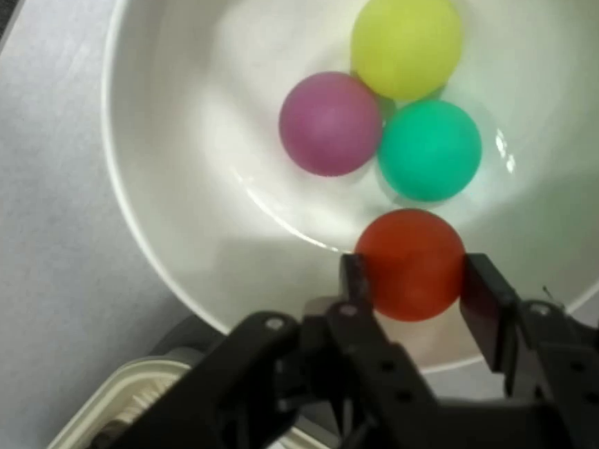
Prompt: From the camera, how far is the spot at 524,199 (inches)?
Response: 8.3 inches

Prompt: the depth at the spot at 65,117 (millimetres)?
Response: 229 millimetres

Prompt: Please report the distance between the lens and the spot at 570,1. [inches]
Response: 6.6 inches

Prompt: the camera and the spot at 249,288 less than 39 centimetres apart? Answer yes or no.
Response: yes

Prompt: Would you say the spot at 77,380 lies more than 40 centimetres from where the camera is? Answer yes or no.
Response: no

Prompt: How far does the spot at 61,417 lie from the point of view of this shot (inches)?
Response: 12.1 inches

